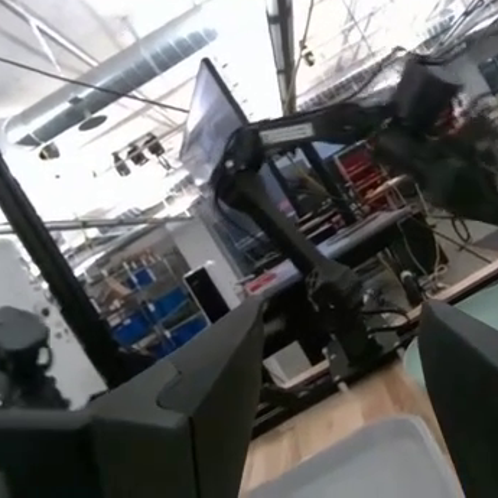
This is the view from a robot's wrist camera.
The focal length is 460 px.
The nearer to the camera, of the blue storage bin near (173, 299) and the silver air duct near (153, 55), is the silver air duct.
